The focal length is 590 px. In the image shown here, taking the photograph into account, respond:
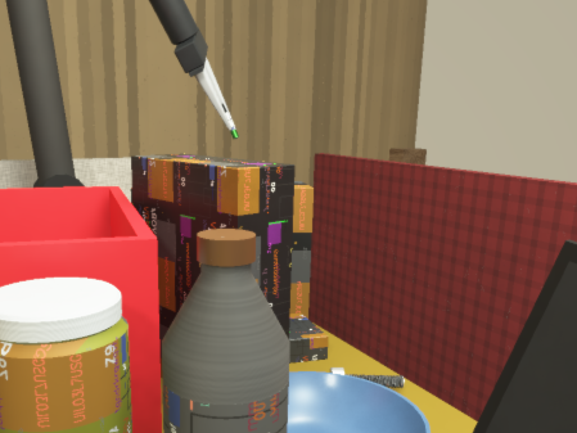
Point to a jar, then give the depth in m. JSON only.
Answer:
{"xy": [57, 422], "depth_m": 0.282}

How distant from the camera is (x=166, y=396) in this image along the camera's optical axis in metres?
0.29

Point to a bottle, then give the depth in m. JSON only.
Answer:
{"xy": [225, 425], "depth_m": 0.278}

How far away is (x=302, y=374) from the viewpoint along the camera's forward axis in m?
0.49

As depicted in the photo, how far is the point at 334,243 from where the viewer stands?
1141 mm

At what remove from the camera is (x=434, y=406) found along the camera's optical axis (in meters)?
0.52

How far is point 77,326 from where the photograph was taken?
11.16 inches

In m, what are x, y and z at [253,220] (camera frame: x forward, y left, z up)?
(0.459, 0.028, -0.003)

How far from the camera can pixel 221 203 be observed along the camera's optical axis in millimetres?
459

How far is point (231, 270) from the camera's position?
0.29 metres

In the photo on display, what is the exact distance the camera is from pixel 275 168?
468 millimetres

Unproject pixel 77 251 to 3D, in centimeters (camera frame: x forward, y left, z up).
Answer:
(36.8, 13.6, -2.2)
